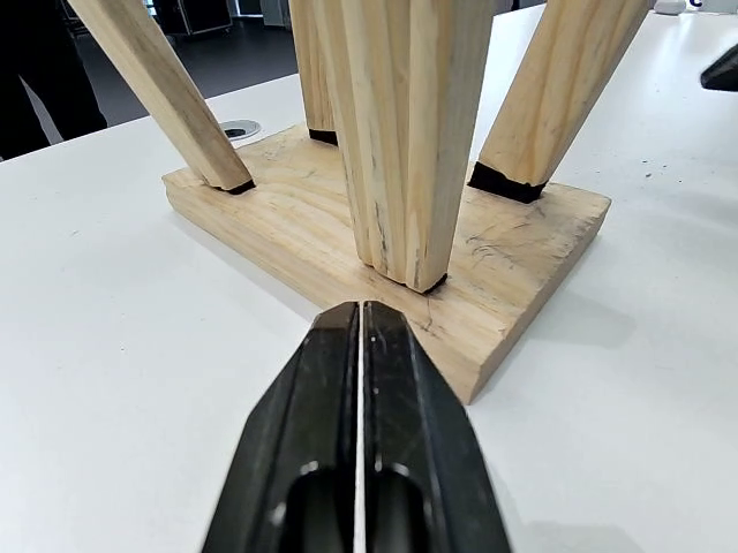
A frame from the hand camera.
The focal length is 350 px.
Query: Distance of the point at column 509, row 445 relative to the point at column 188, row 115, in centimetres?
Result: 21.0 centimetres.
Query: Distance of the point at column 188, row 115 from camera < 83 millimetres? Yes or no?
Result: No.
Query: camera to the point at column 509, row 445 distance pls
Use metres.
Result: 0.123 metres.
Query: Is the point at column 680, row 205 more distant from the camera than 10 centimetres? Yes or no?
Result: Yes.
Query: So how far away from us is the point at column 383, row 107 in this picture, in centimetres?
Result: 10.1 centimetres.
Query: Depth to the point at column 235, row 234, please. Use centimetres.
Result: 20.0 centimetres.
